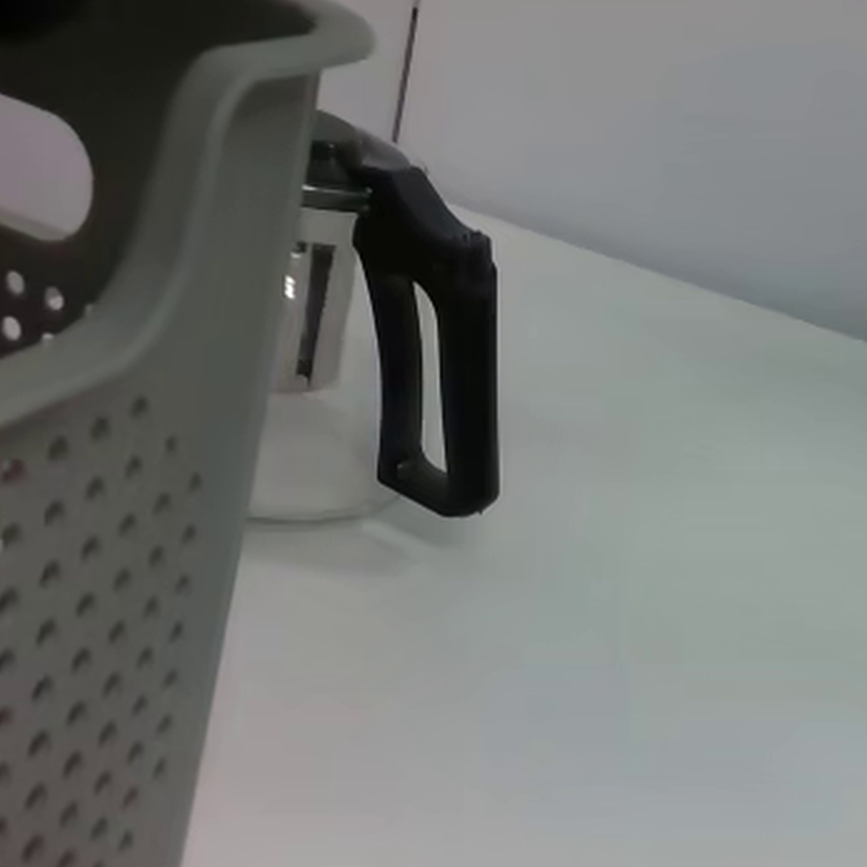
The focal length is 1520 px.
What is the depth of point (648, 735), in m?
0.447
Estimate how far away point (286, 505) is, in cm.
50.6
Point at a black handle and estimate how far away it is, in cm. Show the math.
Location: (416, 241)
Opposite edges: (417, 171), (451, 516)
Size in pixels = sqrt((451 - 417)**2 + (516 - 171)**2) = 347 px
Actual size ~ 10.8 cm
Distance from the camera = focal length * actual size / size in pixels = 1520 * 10.8 / 347 = 47.3 cm
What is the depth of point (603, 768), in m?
0.427
